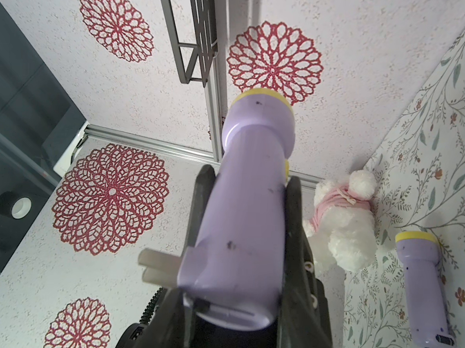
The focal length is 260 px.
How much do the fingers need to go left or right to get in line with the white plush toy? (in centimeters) Roughly 18.3 cm to the right.
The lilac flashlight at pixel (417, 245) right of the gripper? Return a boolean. true
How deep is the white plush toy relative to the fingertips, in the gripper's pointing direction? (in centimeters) 29.5 cm.
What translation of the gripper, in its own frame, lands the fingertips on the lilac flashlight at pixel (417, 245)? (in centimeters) The gripper should go 23.4 cm to the right, 15.8 cm down and 19.2 cm forward.
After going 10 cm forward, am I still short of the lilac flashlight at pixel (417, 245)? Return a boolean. true
